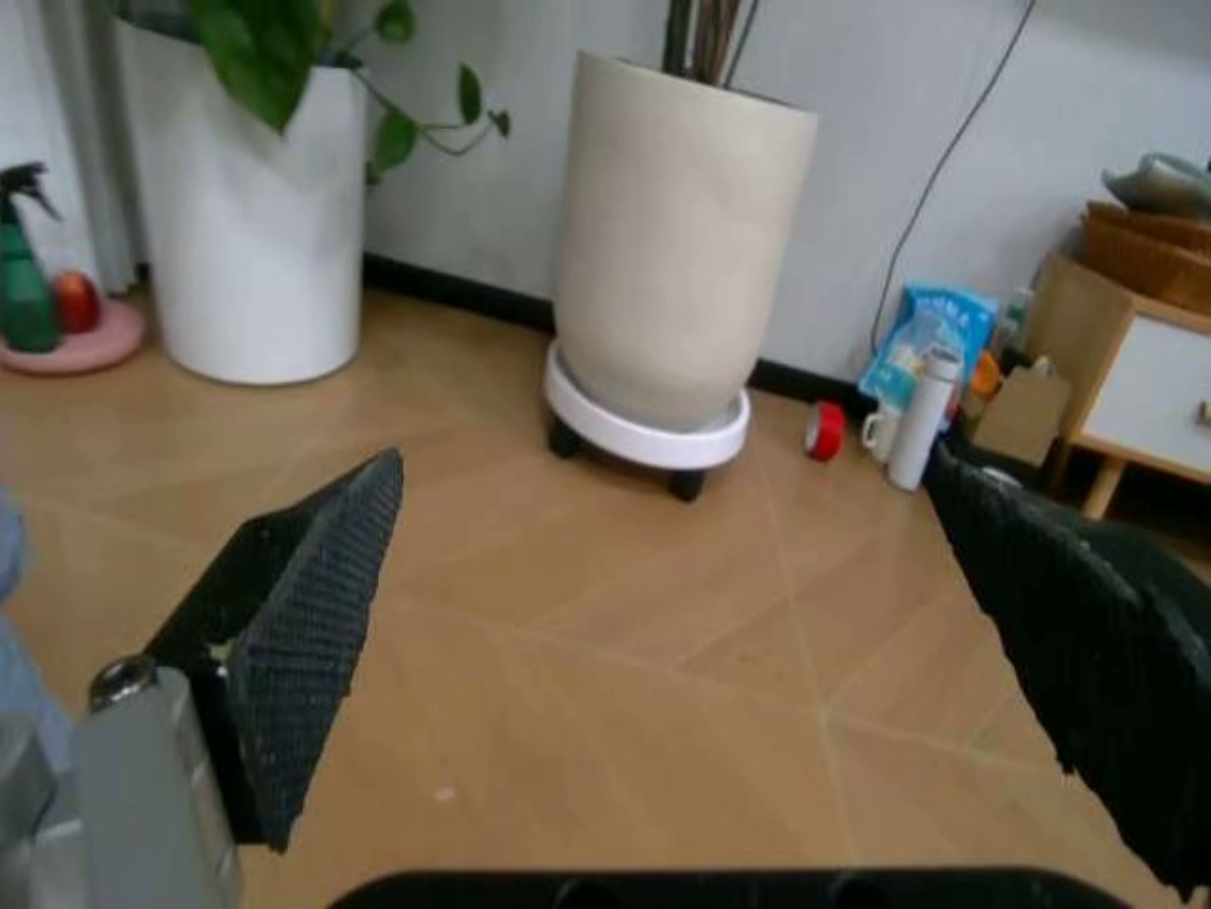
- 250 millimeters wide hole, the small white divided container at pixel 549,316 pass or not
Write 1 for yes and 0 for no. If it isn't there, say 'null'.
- null
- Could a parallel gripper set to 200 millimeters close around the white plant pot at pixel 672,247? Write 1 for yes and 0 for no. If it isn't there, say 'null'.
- 0
